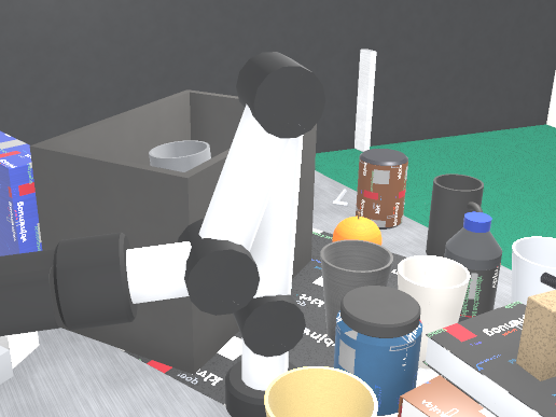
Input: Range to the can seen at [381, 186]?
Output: About 40.9 inches
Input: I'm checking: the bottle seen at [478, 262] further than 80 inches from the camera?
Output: No
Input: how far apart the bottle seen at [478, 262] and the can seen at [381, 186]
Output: About 11.1 inches
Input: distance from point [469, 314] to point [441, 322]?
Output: About 4.4 inches
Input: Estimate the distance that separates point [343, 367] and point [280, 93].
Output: About 11.2 inches
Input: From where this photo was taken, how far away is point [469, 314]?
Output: About 31.9 inches
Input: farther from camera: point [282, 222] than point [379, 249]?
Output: No
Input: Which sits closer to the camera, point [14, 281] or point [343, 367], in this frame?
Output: Point [14, 281]
